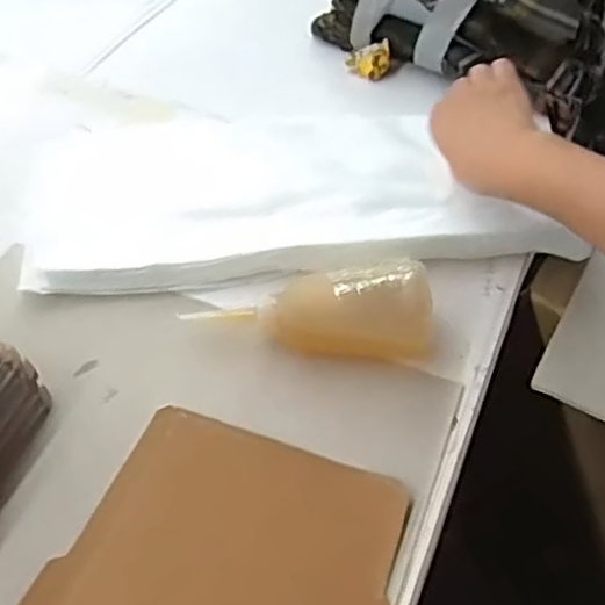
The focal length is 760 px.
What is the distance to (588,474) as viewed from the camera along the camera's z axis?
687 mm

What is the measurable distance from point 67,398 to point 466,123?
0.34 m

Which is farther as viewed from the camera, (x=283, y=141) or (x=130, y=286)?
(x=283, y=141)

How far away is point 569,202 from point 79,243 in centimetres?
36.4

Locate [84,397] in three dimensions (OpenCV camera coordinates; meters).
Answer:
(-0.145, 0.063, 0.512)

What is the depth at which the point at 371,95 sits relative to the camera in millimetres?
709

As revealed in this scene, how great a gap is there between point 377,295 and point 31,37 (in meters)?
0.50

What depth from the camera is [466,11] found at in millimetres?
689

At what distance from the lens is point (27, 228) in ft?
2.00

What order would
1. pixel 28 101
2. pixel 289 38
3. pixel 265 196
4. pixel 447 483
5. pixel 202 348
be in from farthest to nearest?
pixel 289 38 > pixel 28 101 > pixel 265 196 > pixel 202 348 > pixel 447 483

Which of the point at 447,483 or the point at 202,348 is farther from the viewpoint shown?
the point at 202,348

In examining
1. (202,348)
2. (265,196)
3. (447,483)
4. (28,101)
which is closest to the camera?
(447,483)

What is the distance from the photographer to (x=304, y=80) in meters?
0.73

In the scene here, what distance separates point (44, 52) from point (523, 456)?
605mm

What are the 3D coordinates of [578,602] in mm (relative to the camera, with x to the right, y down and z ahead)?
(270, 292, 740)

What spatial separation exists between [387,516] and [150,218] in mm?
313

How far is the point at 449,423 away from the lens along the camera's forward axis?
1.635 feet

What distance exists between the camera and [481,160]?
533 millimetres

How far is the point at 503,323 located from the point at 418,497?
0.16 meters

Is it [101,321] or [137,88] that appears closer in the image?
[101,321]

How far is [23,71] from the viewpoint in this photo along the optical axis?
2.400ft

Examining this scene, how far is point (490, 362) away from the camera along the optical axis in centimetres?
52.7

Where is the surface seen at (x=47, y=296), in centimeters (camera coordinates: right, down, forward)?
(-18.4, -0.4, 55.6)
